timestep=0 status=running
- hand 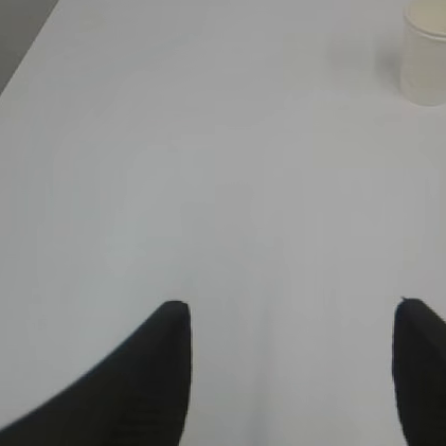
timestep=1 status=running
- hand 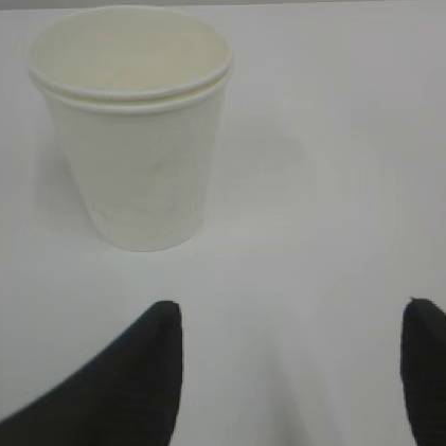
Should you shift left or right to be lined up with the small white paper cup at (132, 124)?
left

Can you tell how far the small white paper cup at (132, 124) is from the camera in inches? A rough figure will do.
7

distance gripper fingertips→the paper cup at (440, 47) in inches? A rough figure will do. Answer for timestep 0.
16

